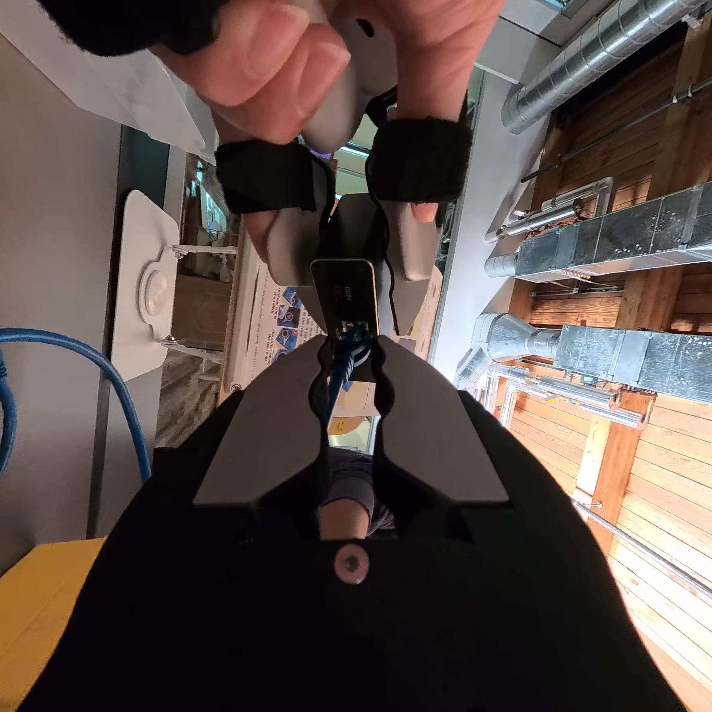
please estimate depth for the paper instruction sheet near (277, 319)
No need to be exact.
0.4 meters.

Distance from camera to pixel (543, 184) minus distance to pixel (100, 644): what is it? No need to be exact.
3.0 meters.

I'd like the distance from the camera to pixel (541, 284). No need to be exact.
3.1 meters.

Estimate how far pixel (548, 194) lies from the paper instruction sheet near (277, 319) in the physical scene. No need to be exact.
3.8 meters.

Ranking pixel (162, 235) and pixel (548, 194) by distance from the camera, which comes out farther?
Pixel (548, 194).

Would pixel (608, 103) be farther from the viewpoint than pixel (575, 77)?
Yes.

